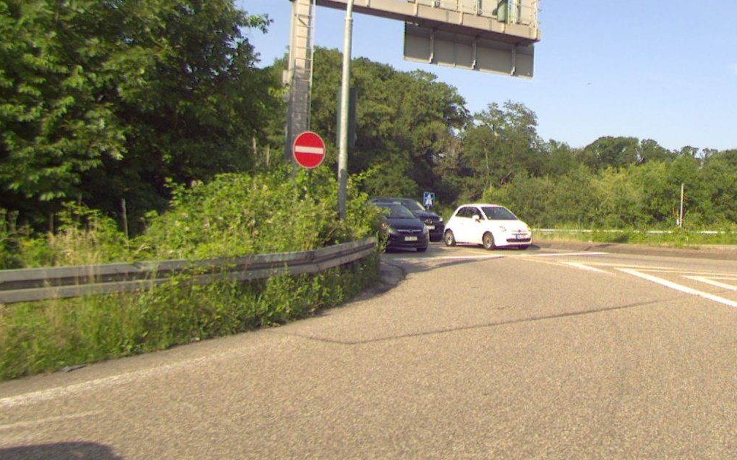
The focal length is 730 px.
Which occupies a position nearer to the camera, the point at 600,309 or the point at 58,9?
the point at 600,309

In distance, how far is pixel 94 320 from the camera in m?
7.49

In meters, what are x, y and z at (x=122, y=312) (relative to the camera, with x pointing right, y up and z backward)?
(-2.44, -0.78, -7.77)

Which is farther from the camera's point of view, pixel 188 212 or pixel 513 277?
pixel 513 277

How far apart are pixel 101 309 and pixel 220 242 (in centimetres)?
161

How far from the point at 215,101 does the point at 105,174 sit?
7.93 ft

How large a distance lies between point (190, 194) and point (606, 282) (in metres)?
7.41

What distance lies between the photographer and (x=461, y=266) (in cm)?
1651

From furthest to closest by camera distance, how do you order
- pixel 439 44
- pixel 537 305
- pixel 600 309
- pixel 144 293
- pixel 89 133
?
pixel 439 44 > pixel 89 133 > pixel 537 305 > pixel 600 309 > pixel 144 293

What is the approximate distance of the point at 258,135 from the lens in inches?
654

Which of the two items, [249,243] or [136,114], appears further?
[136,114]

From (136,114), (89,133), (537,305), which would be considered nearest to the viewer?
(537,305)

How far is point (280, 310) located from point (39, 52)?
6269 mm

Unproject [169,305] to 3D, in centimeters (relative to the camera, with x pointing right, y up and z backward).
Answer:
(-210, -77, -821)

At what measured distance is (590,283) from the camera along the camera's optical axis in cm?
1273

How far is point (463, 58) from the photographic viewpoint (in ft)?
74.1

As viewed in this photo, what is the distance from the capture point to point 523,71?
23.4 m

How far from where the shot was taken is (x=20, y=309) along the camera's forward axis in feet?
23.6

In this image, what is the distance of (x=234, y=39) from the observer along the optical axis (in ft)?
44.3

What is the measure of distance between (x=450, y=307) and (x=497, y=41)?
14879 mm

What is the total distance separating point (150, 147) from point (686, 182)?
55874 millimetres

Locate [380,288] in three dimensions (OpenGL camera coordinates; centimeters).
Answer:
(24, -97, -1281)

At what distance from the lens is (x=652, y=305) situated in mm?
10055
